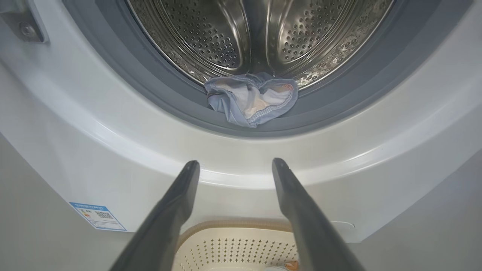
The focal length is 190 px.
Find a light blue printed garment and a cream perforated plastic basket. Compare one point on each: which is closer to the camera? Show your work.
Light blue printed garment: at (253, 97), depth ≈ 21.8 cm
Cream perforated plastic basket: at (221, 245), depth ≈ 32.7 cm
Depths: 21.8 < 32.7
Closer: light blue printed garment
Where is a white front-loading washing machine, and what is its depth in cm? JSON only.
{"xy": [109, 119], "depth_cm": 20.3}
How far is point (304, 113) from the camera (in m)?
0.197
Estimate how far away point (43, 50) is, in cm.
15.4
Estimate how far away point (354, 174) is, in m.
0.233
